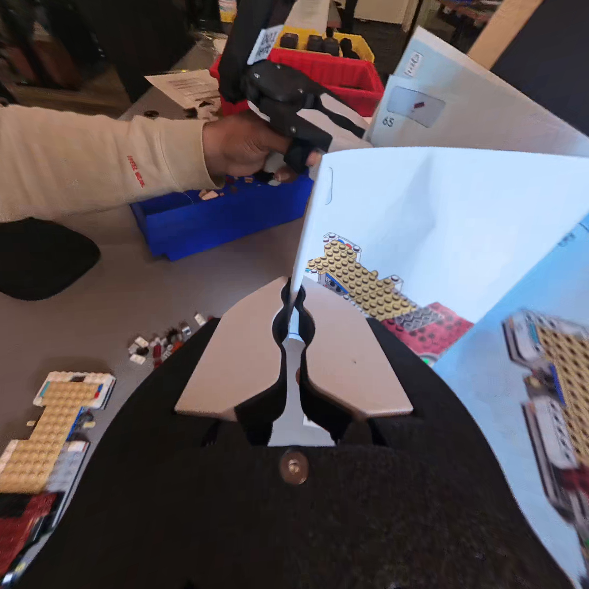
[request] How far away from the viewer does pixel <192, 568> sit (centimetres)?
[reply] 3.8
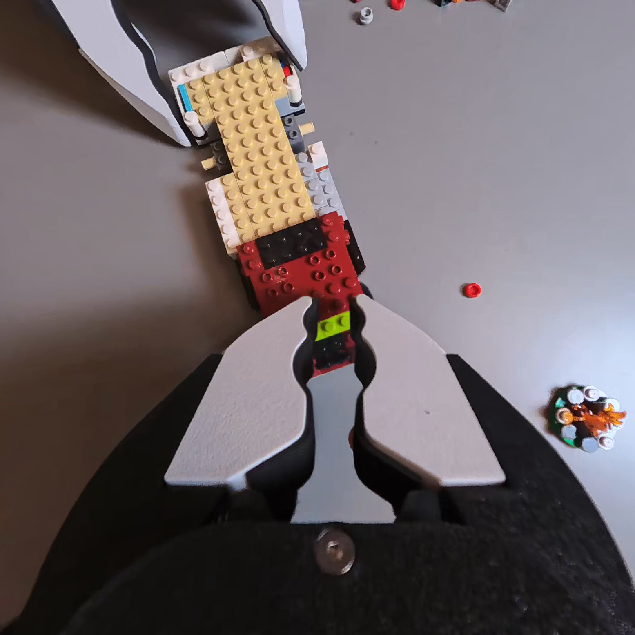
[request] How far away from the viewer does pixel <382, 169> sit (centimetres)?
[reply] 18.6
